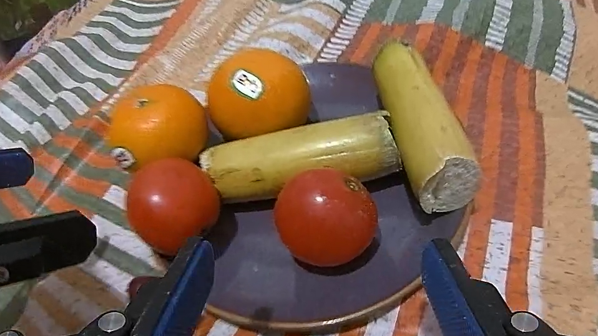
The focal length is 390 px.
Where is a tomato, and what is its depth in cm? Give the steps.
Pixel: (324, 212)
Endpoints: (301, 172), (349, 260)
Span in pixels = sqrt((349 - 301)**2 + (260 - 172)**2) = 100 px
Actual span ~ 4.6 cm
Depth = focal length * actual span / span in pixels = 390 * 4.6 / 100 = 17.9 cm
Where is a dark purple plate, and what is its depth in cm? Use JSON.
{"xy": [262, 288], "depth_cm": 18.1}
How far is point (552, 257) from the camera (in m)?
0.17
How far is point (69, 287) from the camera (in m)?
0.19
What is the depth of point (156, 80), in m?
0.32
